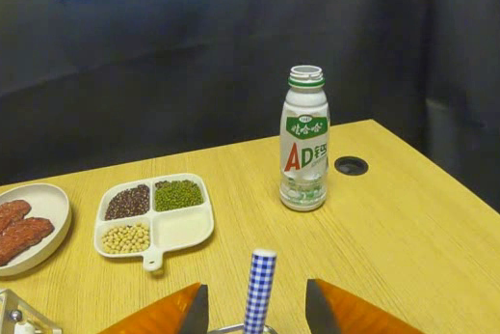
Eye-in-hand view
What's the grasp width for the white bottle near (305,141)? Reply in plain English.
5.2 centimetres
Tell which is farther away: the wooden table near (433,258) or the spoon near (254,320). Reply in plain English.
I think the wooden table.
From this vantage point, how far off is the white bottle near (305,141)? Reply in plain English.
About 32.0 centimetres from the camera.
